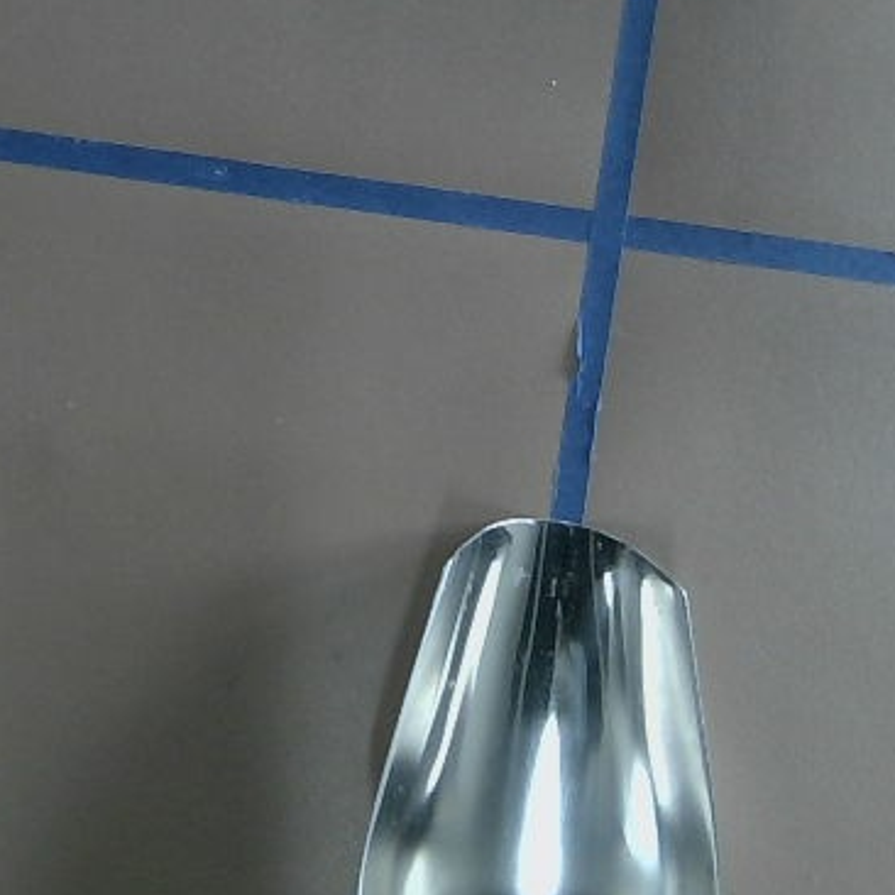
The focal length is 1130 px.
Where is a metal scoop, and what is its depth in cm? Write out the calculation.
Location: (541, 820)
Endpoints: (392, 748), (705, 748)
Span in pixels = 705 - 392 = 313 px
Physical span ≈ 8.9 cm
Distance = focal length · physical span / span in pixels = 1130 · 8.9 / 313 = 32.1 cm
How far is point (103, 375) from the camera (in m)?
0.338
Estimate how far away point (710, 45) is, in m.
0.340
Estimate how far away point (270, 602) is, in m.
0.338
